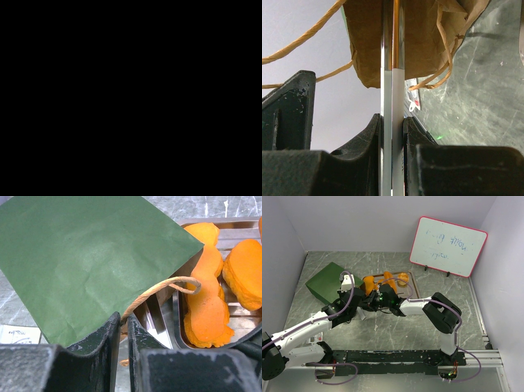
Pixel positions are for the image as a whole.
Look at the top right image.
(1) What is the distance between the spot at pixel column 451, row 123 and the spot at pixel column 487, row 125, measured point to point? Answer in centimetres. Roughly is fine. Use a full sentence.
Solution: The spot at pixel column 487, row 125 lies at a distance from the spot at pixel column 451, row 123 of about 9 cm.
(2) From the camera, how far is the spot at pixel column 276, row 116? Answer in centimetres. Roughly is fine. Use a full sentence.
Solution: The estimated depth of the spot at pixel column 276, row 116 from the camera is 14 cm.
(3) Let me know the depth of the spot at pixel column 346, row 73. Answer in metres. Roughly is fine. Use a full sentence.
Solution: The spot at pixel column 346, row 73 has a depth from the camera of 0.57 m.
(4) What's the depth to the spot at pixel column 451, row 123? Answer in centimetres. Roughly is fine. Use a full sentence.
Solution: Seen from the camera, the spot at pixel column 451, row 123 lies at a depth of 28 cm.
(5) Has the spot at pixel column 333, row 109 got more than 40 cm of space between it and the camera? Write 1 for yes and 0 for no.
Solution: 1
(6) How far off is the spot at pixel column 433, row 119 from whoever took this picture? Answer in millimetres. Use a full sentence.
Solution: The spot at pixel column 433, row 119 has a depth from the camera of 357 mm.
